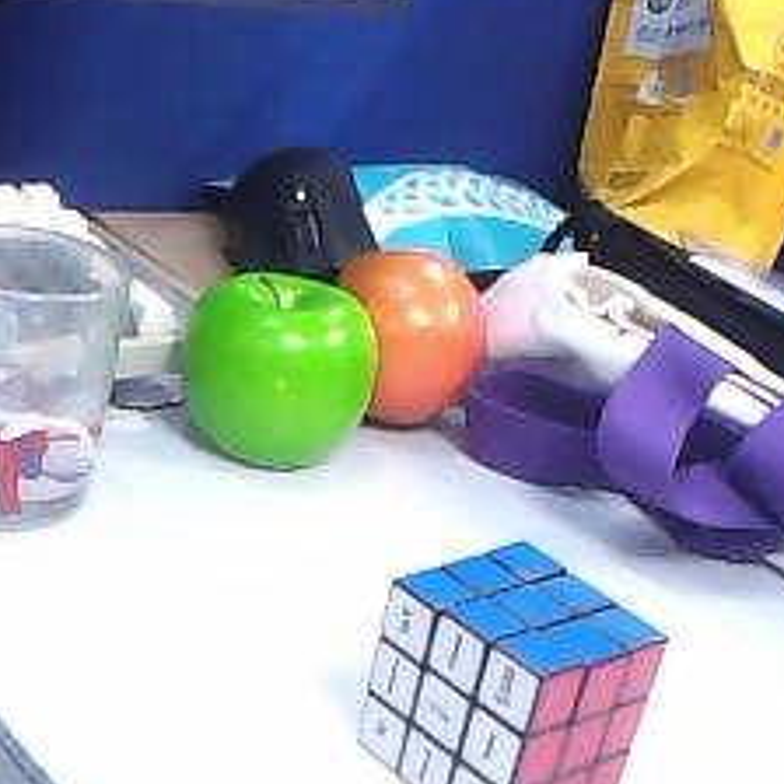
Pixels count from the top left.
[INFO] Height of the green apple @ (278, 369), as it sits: 7 cm.
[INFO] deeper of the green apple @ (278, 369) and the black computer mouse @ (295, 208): The black computer mouse.
